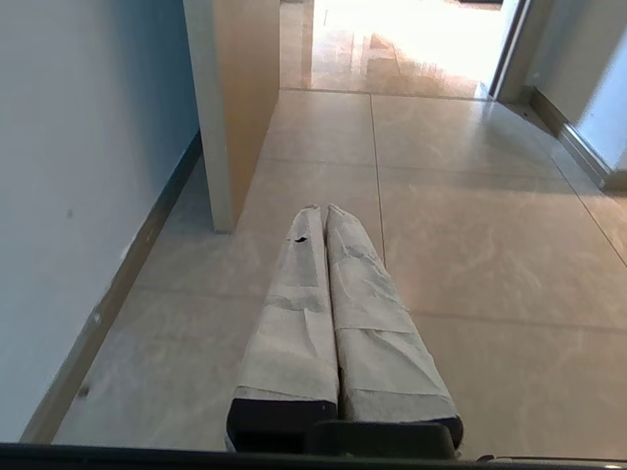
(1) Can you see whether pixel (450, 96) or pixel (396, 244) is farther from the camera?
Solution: pixel (450, 96)
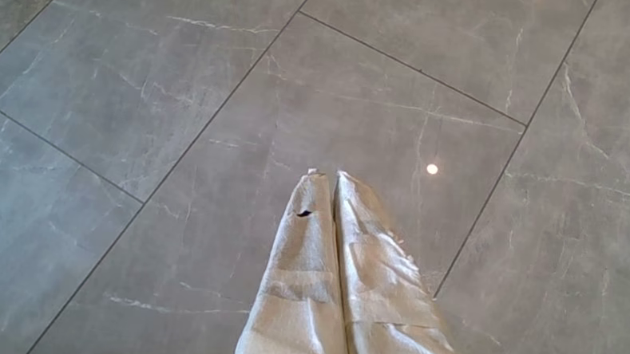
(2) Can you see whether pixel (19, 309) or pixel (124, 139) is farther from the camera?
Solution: pixel (124, 139)
